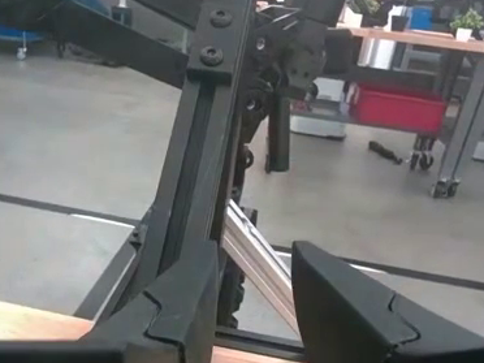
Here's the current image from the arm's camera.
How much is the width of the red basket (meters)? Digits only. 0.24
What's your best estimate of how long the red basket is (meters)? Digits only. 0.61
Report the depth value at the red basket. [meters] Digits only. 2.75
